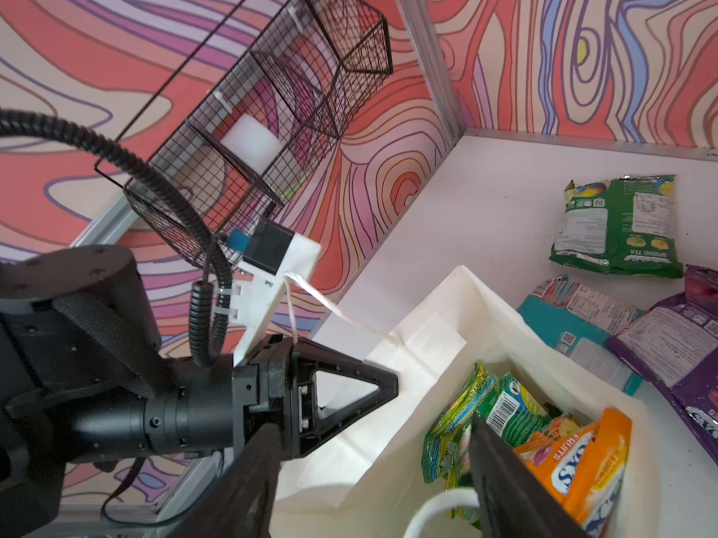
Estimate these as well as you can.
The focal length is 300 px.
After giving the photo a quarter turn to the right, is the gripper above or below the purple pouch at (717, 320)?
above

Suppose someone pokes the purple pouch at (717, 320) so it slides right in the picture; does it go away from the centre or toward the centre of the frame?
away from the centre

